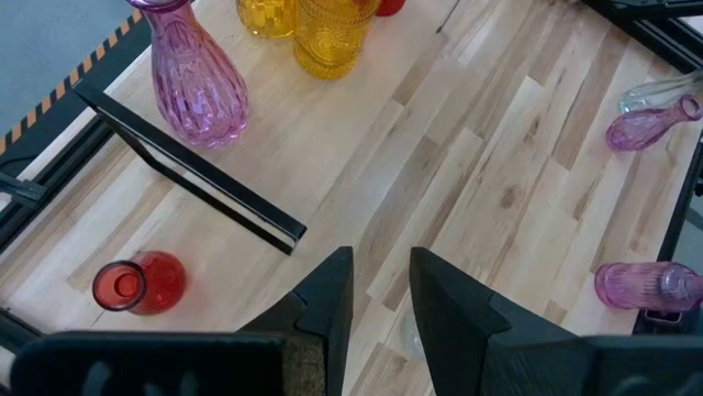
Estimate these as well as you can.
Question: Which direction and how far sideways to align the fingertips with the red vase at pixel (140, 282) in inches?
Answer: left: 7.8 inches

Question: gap between jaw tips and the ribbed pink vase at pixel (199, 81) in inches?
Answer: 7.6 inches

Question: How far does the arm still need to advance before the fingertips are even with the red vase at pixel (140, 282) in inches?
Answer: 6.7 inches

Question: For the fingers to point straight at the yellow vase at pixel (333, 21), how much horizontal and vertical travel is needed in inches?
Answer: left: 1.0 inches, up: 3.5 inches

Question: How much farther forward along the approach axis is the yellow vase at pixel (333, 21) than the fingertips in inches?
Answer: 7.4 inches

